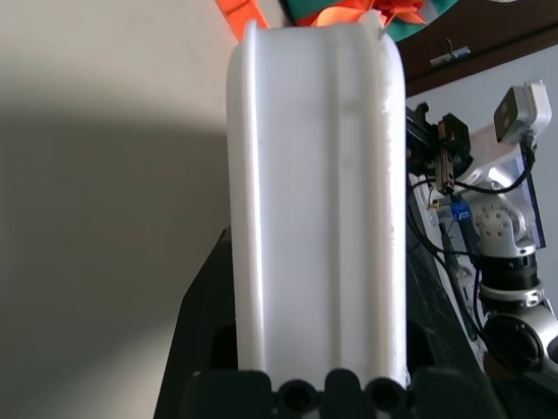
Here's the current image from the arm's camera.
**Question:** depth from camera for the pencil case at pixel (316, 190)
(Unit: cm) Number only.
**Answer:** 7.3

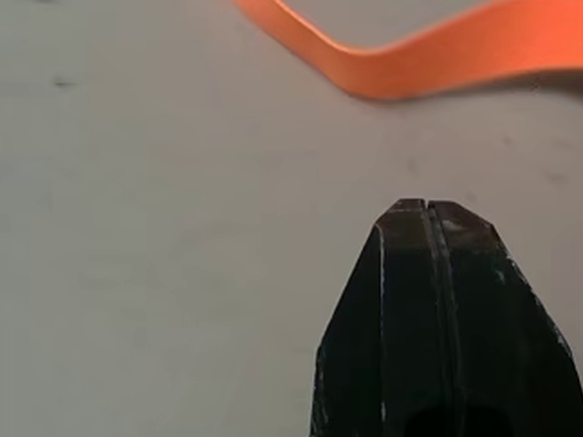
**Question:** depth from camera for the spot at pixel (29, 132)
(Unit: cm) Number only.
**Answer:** 19.7

